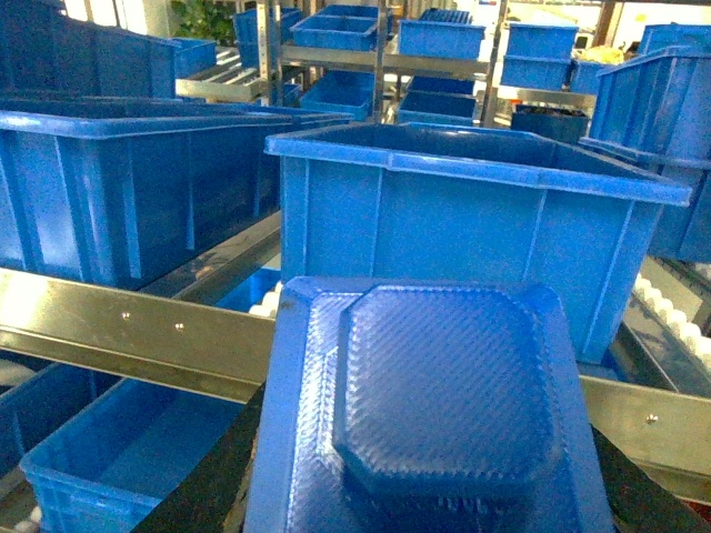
* **the spot at (451,254) depth:** 397 mm
* **spatial distance the spot at (620,213) to the spot at (567,405):** 345 mm
* **the spot at (567,405)-the spot at (620,213) closer to camera:** the spot at (567,405)
